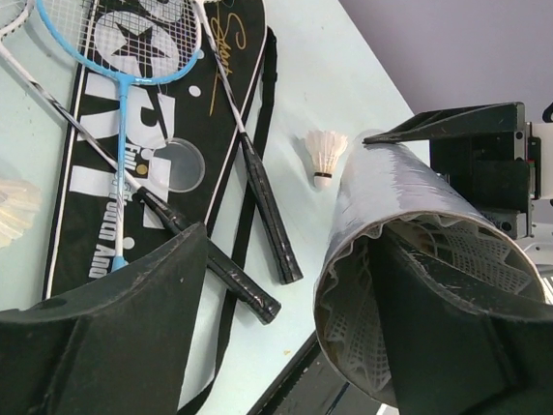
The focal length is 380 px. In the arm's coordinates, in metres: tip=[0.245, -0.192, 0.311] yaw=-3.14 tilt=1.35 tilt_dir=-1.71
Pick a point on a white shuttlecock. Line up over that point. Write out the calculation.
White shuttlecock: pixel (10, 202)
Where the gripper would land: (133, 307)
Gap right in the image ≈ -0.121 m
Gap up in the image ≈ 0.074 m
Image right, in the arm's axes = (cos(yaw), sin(yaw)) = (cos(-3.14), sin(-3.14)) = (-1.000, -0.002)
Image up, in the arm's axes = (-sin(yaw), cos(yaw)) = (0.002, -1.000)
Move = gap right × image right + gap up × image up = -0.121 × (-1.000, -0.002) + 0.074 × (0.002, -1.000) = (0.121, -0.074) m
Target = tip + move = (0.245, -0.192) + (0.121, -0.074) = (0.366, -0.266) m
Length of the move = √(0.121² + (-0.074)²) = 0.142 m
Lined up before the move (within 0.02 m)? 0.142 ≥ 0.02, so no
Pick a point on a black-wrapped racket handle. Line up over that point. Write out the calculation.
Black-wrapped racket handle: pixel (265, 308)
Where the gripper would land: (133, 307)
Gap right in the image ≈ 0.136 m
Gap up in the image ≈ 0.005 m
Image right, in the arm's axes = (cos(yaw), sin(yaw)) = (cos(-3.14), sin(-3.14)) = (-1.000, -0.002)
Image up, in the arm's axes = (-sin(yaw), cos(yaw)) = (0.002, -1.000)
Move = gap right × image right + gap up × image up = 0.136 × (-1.000, -0.002) + 0.005 × (0.002, -1.000) = (-0.136, -0.005) m
Target = tip + move = (0.245, -0.192) + (-0.136, -0.005) = (0.109, -0.197) m
Length of the move = √((-0.136)² + (-0.005)²) = 0.136 m
Lined up before the move (within 0.02 m)? 0.136 ≥ 0.02, so no
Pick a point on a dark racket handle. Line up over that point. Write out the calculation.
Dark racket handle: pixel (289, 270)
Where the gripper would land: (133, 307)
Gap right in the image ≈ 0.177 m
Gap up in the image ≈ 0.055 m
Image right, in the arm's axes = (cos(yaw), sin(yaw)) = (cos(-3.14), sin(-3.14)) = (-1.000, -0.002)
Image up, in the arm's axes = (-sin(yaw), cos(yaw)) = (0.002, -1.000)
Move = gap right × image right + gap up × image up = 0.177 × (-1.000, -0.002) + 0.055 × (0.002, -1.000) = (-0.177, -0.055) m
Target = tip + move = (0.245, -0.192) + (-0.177, -0.055) = (0.068, -0.247) m
Length of the move = √((-0.177)² + (-0.055)²) = 0.185 m
Lined up before the move (within 0.02 m)? 0.185 ≥ 0.02, so no
